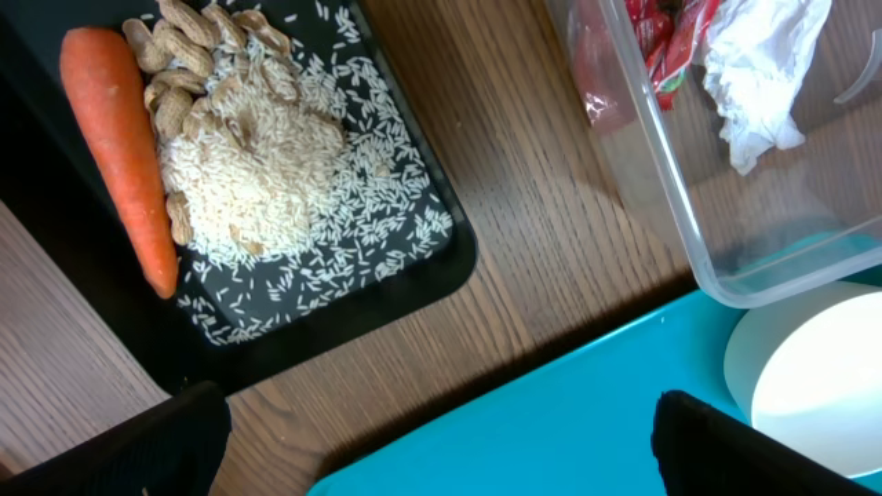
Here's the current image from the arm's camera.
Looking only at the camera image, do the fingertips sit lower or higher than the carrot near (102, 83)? Lower.
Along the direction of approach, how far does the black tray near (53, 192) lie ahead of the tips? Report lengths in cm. 14.3 centimeters.
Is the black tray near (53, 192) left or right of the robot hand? Left.
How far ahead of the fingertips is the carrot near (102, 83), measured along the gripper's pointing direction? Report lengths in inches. 5.5 inches.
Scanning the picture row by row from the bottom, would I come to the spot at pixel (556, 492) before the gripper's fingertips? Yes.
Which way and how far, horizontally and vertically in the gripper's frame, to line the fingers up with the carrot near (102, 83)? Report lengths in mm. Left: 152 millimeters, up: 52 millimeters.
